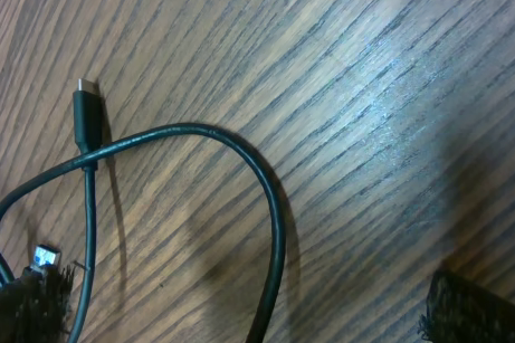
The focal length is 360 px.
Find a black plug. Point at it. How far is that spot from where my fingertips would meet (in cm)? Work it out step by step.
Where the fingertips would meet: at (253, 286), depth ≈ 9.5 cm
Black plug: at (84, 112), depth ≈ 15.8 cm
Ahead = object depth - fingertip depth = 15.8 - 9.5 = 6.3 cm
Right of the fingertips ≈ -7.4 cm
Down from the fingertips ≈ -5.3 cm
Distance = √(ahead² + right² + down²) = √(6.3² + (-7.4)² + (-5.3)²) = 11.1 cm
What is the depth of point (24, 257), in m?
0.197
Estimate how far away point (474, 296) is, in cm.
7.6
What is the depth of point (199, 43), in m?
0.140
